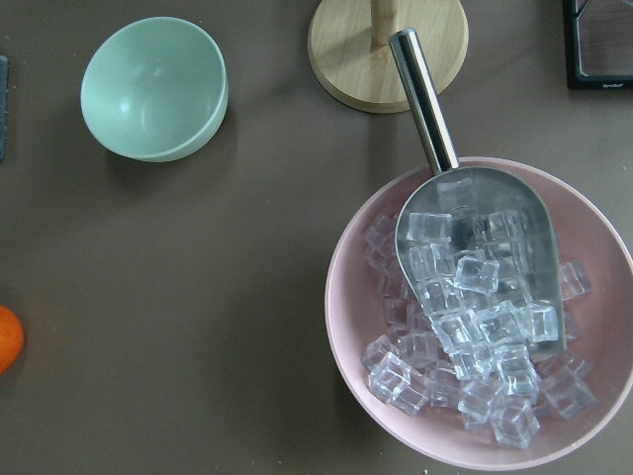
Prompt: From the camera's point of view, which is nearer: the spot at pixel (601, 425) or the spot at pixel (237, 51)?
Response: Between the spot at pixel (601, 425) and the spot at pixel (237, 51), the one that comes first in depth is the spot at pixel (601, 425).

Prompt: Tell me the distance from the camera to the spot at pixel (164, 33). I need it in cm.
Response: The spot at pixel (164, 33) has a depth from the camera of 42.2 cm.

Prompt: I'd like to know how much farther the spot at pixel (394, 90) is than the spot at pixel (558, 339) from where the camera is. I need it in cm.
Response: The difference in camera distance, the spot at pixel (394, 90) minus the spot at pixel (558, 339), is 12.5 cm.

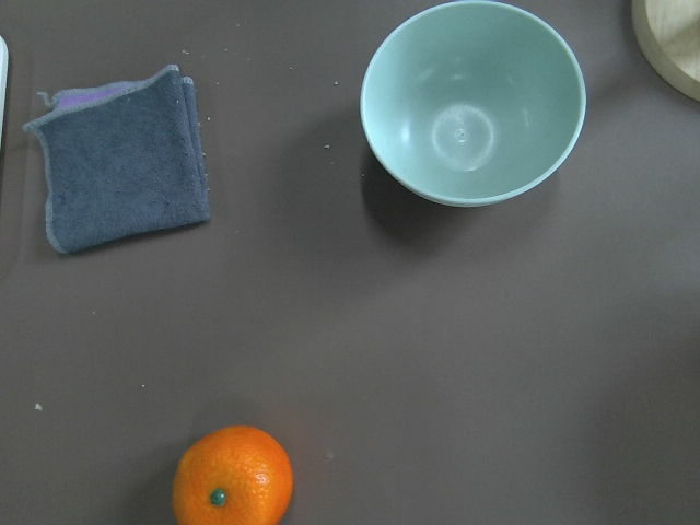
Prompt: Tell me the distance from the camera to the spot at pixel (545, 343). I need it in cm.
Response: The spot at pixel (545, 343) has a depth from the camera of 33.2 cm.

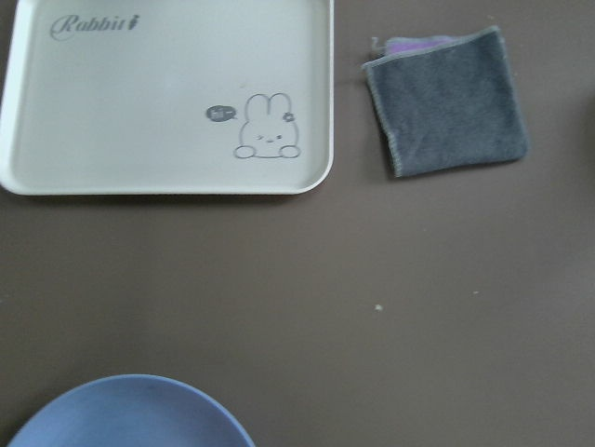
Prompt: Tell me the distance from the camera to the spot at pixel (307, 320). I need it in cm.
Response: The spot at pixel (307, 320) has a depth from the camera of 36.9 cm.

